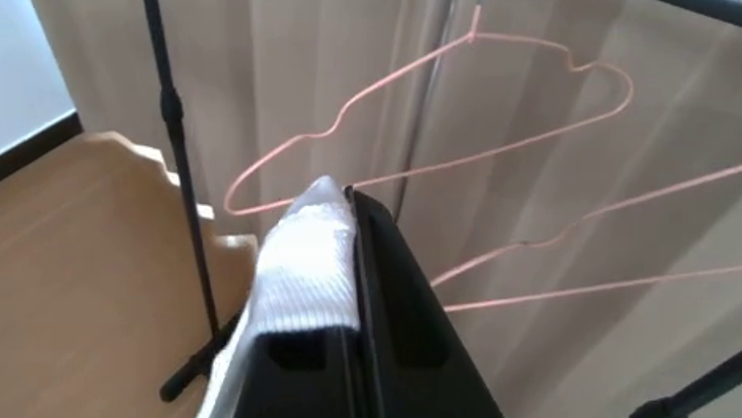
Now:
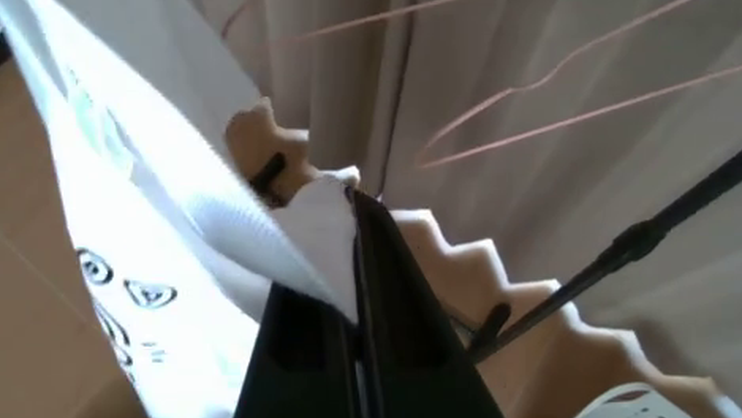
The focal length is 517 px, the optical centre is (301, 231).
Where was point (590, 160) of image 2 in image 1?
[579, 327]
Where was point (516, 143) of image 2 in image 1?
[503, 304]
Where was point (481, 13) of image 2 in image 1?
[468, 180]
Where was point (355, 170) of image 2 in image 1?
hidden
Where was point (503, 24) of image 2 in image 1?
[489, 192]
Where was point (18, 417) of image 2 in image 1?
out of view
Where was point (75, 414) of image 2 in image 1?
out of view
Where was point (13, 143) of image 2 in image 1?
out of view
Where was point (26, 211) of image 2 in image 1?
out of view
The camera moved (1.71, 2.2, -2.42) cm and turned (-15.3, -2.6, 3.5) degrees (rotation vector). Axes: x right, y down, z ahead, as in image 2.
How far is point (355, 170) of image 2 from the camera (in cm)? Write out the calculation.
In image 1: hidden, so can't triangulate
Depth ≈ 151.3 cm
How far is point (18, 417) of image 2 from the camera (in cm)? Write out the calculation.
In image 1: out of view, so can't triangulate
Depth ≈ 131.5 cm
